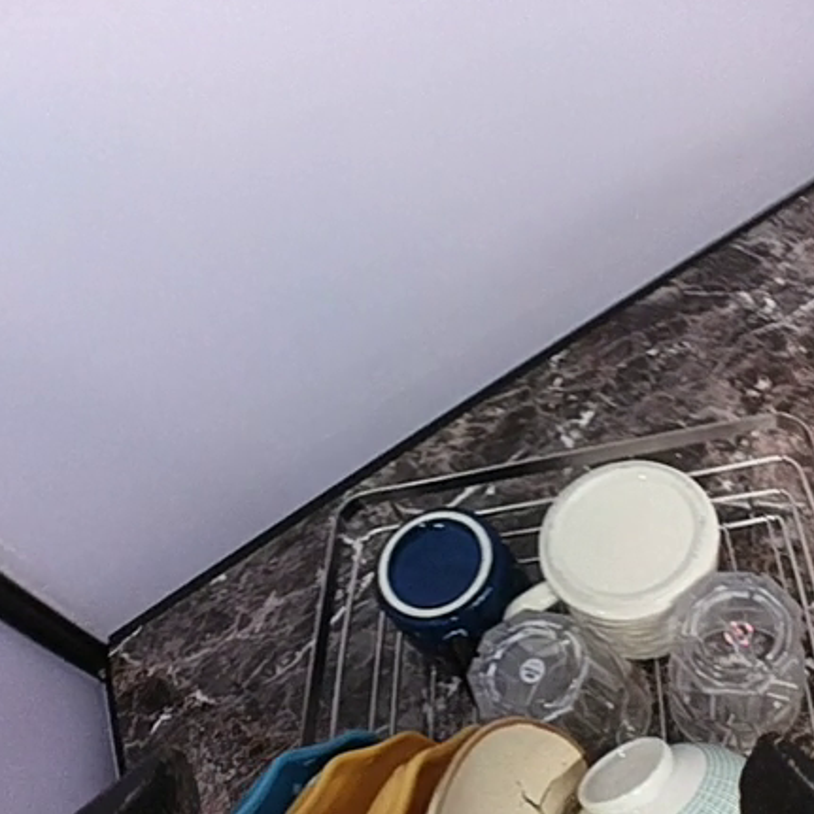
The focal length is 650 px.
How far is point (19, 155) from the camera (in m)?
0.35
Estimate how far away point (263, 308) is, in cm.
50.1
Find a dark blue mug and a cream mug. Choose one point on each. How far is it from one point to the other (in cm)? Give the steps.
Dark blue mug: pixel (448, 580), depth ~ 36.6 cm
Cream mug: pixel (629, 535), depth ~ 34.4 cm
Offset across the image ~ 10.3 cm
Depth offset = 36.6 - 34.4 = 2.2 cm
Straight-line distance = sqrt(offset across the image**2 + depth offset**2) = sqrt(10.3**2 + 2.2**2) = 10.5 cm
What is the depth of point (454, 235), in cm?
53.8
